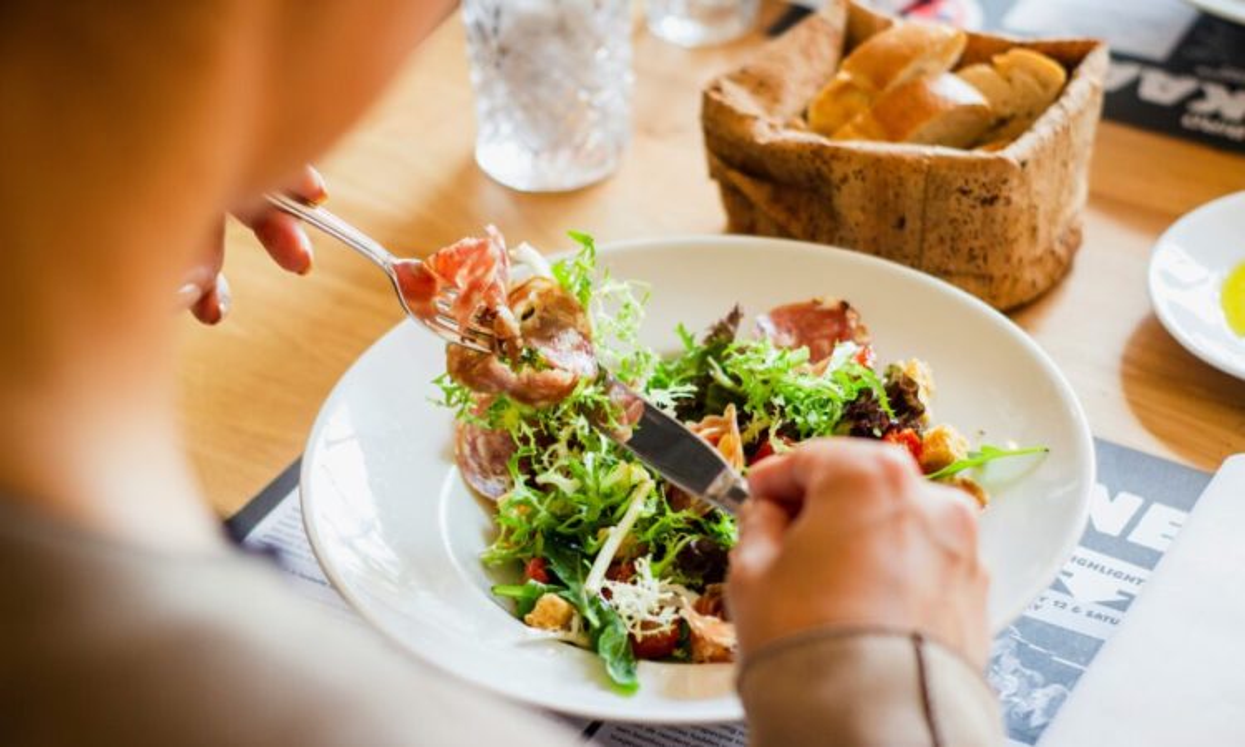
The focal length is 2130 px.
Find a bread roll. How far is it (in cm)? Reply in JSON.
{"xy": [925, 115], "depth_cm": 93.8}
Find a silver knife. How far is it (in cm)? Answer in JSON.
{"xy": [674, 450], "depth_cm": 75.6}
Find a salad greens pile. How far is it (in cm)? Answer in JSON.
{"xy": [631, 502], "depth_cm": 78.8}
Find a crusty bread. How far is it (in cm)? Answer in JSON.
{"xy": [883, 70], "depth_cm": 97.1}
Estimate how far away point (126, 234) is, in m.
0.484
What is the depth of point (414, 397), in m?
0.849
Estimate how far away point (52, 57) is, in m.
0.463
